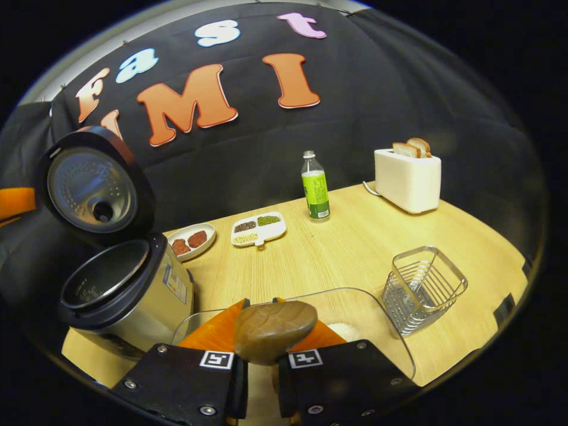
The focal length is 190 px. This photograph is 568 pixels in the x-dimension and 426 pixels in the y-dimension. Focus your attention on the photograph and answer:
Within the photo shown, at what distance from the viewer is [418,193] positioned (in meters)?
0.39

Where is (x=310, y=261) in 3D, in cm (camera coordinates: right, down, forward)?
(5.7, 11.3, 37.3)

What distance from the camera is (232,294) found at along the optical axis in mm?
320

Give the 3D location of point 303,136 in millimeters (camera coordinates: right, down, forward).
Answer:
(81, -320, 649)

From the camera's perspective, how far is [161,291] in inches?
6.86

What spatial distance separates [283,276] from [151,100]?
0.82 meters

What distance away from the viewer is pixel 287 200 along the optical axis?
2.466 ft

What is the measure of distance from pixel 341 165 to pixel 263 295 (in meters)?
0.62

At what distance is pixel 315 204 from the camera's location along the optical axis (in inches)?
19.49

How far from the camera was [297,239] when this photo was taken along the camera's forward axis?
1.531ft

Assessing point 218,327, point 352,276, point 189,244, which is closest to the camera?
point 218,327

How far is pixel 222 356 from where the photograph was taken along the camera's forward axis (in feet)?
0.20

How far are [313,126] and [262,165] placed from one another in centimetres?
25.9

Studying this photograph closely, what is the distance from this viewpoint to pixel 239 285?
1.123 ft

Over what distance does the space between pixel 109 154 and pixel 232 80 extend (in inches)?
22.70

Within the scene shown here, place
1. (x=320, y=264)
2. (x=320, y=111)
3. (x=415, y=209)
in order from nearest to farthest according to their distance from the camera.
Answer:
(x=320, y=264) → (x=415, y=209) → (x=320, y=111)

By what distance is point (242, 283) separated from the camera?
13.62 inches

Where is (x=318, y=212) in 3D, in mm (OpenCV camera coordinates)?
(92, -3, 504)

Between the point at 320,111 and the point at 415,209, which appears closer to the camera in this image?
the point at 415,209

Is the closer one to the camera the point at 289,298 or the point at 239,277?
the point at 289,298

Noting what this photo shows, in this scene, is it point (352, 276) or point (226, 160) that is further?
point (226, 160)

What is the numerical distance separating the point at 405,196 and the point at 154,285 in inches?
21.92

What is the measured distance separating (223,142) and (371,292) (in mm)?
669
